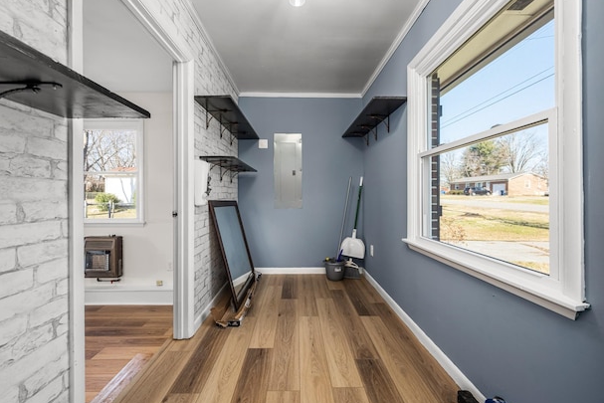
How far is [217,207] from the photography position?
105 inches

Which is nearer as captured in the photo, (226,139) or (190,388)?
(190,388)

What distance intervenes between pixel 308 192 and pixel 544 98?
112 inches

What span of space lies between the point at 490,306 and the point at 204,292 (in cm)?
209

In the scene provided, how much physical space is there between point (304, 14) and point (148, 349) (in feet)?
9.39

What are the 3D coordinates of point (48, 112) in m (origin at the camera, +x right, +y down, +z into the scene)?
(-0.86, -0.30, 0.93)

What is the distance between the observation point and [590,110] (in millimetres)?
885

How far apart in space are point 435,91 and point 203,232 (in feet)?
7.13

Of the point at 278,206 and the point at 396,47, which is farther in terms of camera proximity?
the point at 278,206

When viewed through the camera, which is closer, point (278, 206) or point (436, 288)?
point (436, 288)

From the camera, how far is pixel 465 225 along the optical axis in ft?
5.45

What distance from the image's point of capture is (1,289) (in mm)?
815

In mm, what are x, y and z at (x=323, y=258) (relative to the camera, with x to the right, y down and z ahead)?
(299, 775, 3773)

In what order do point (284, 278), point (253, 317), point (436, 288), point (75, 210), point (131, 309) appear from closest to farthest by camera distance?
point (75, 210) → point (436, 288) → point (253, 317) → point (131, 309) → point (284, 278)

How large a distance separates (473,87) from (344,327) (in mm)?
1903

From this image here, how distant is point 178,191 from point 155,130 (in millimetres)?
1719

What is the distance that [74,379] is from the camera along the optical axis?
3.48 feet

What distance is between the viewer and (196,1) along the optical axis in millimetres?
1998

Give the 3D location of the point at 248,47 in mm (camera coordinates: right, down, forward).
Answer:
(-514, -1475, 2611)

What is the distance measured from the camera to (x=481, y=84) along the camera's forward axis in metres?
1.51

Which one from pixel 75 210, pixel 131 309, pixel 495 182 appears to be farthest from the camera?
pixel 131 309

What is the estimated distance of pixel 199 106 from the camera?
2.29m

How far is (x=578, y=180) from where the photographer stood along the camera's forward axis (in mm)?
911
